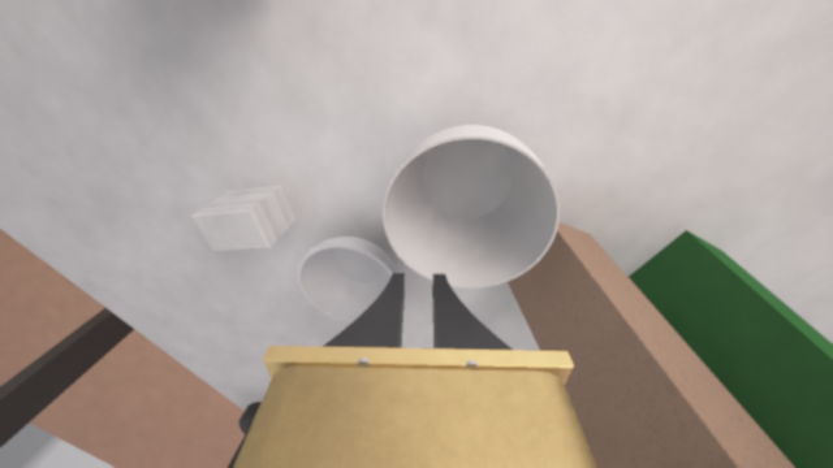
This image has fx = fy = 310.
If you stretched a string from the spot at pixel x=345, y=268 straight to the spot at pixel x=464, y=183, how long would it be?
0.13 m
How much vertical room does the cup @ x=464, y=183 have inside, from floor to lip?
0.06 m
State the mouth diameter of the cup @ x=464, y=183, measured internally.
0.09 m
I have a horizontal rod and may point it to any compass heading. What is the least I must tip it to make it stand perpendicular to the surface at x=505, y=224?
21 deg
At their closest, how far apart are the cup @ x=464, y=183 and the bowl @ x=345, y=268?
0.04 m
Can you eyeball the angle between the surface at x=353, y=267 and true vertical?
90 deg
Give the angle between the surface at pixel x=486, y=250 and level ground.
78 deg
